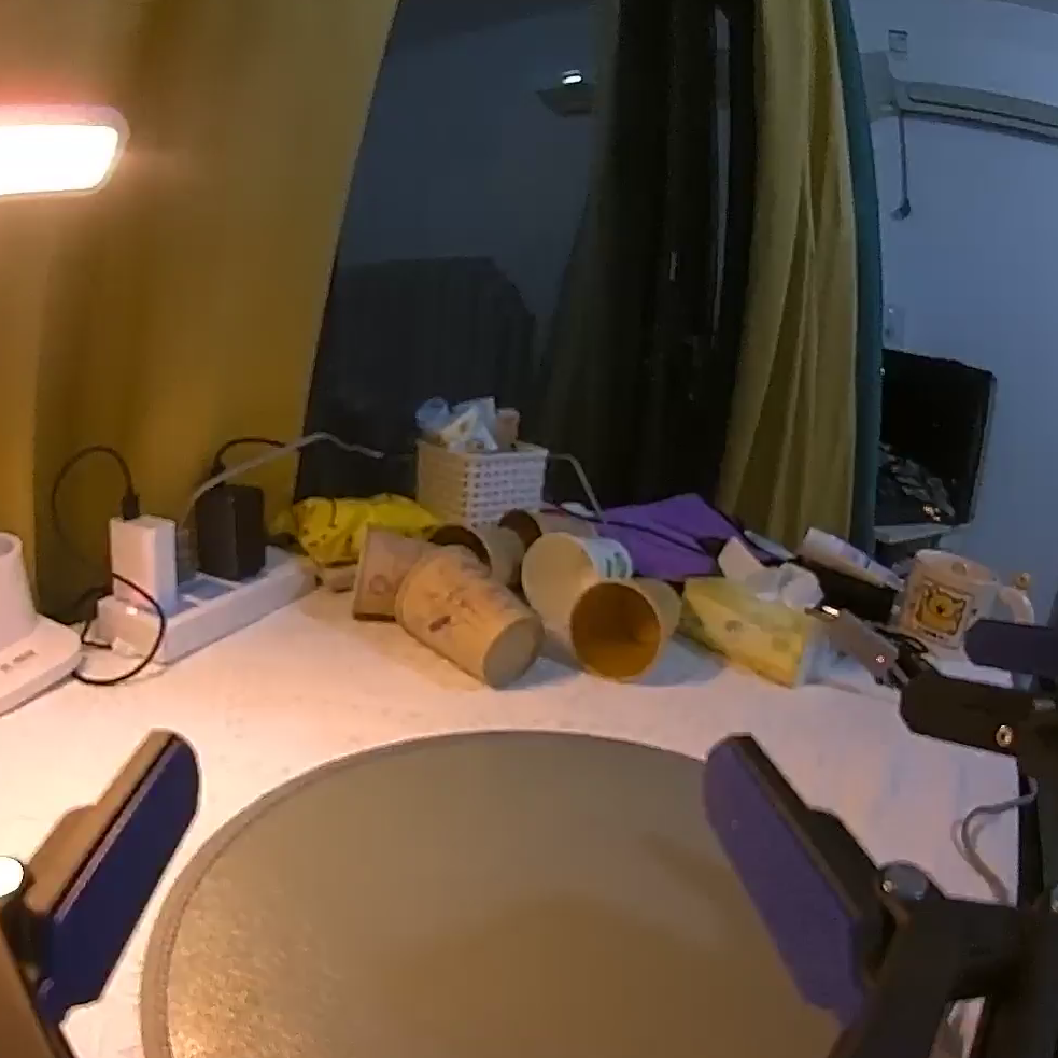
Direction check: does moving the brown paper cup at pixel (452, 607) to the power strip mean going left or right in the image?
=> left
Based on the photo, is the brown paper cup too wide to grip with fingers that open to 1 inch? True or false?
=> true
